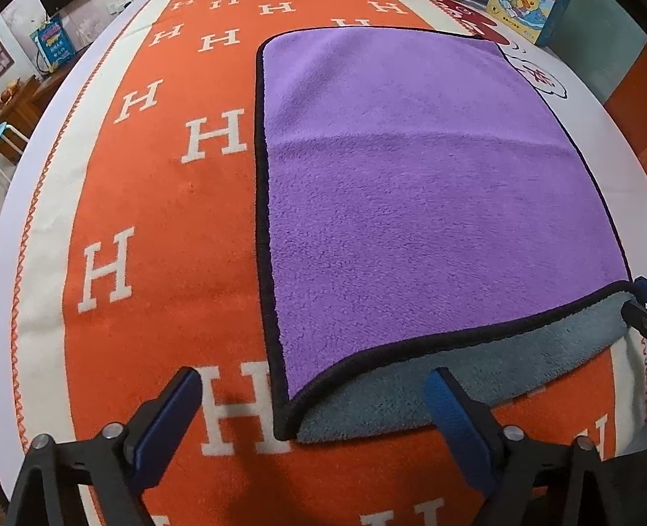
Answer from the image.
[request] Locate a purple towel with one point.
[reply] 417,197
